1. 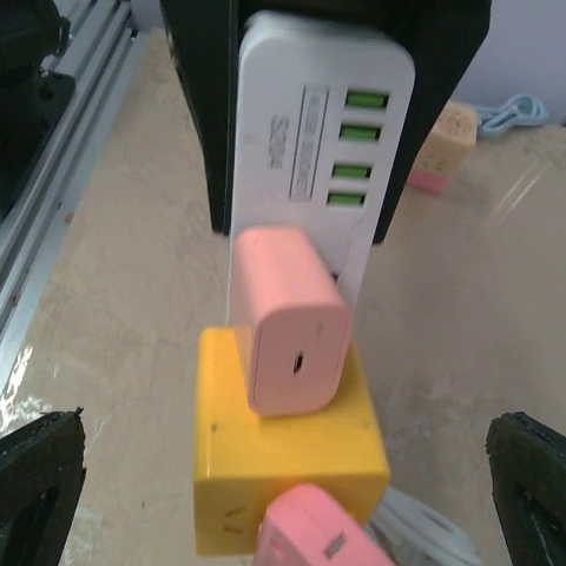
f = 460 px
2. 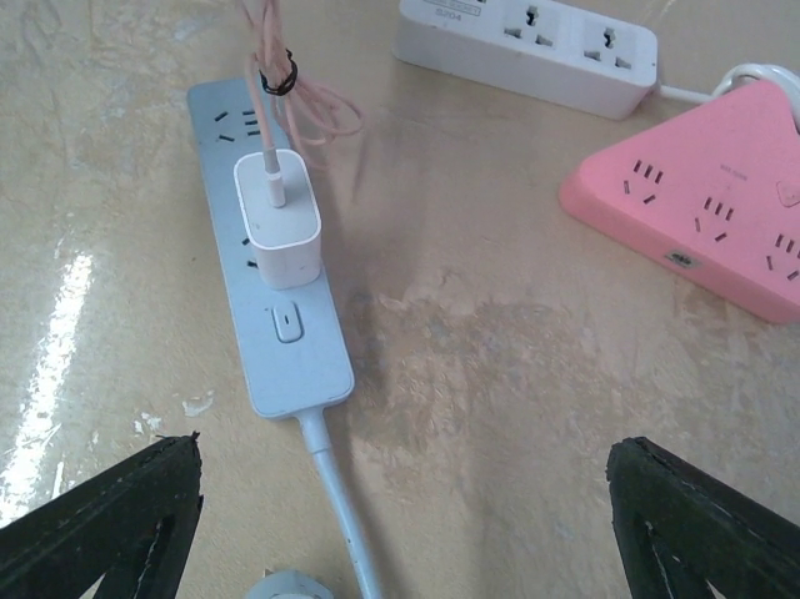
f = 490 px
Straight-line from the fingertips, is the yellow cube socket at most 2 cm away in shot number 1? no
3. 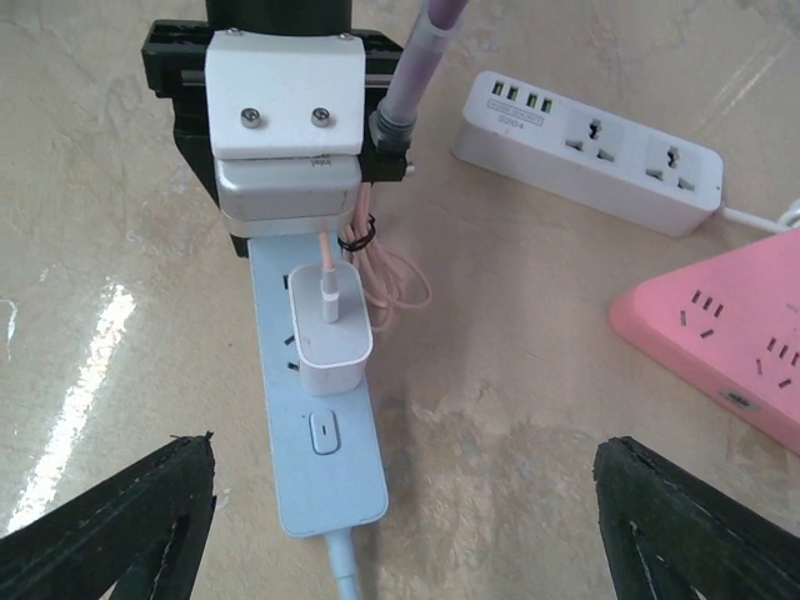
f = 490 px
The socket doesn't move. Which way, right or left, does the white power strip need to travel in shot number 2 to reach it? right
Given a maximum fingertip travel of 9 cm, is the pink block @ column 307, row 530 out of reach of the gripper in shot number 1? no
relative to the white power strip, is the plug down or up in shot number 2 down
